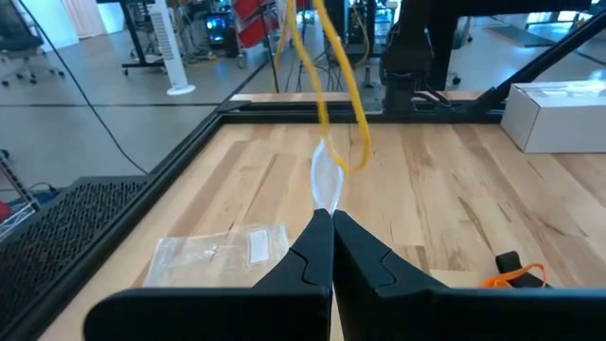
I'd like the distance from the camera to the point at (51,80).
3.97m
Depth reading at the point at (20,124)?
2.76m
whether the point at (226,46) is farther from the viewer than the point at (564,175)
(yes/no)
yes
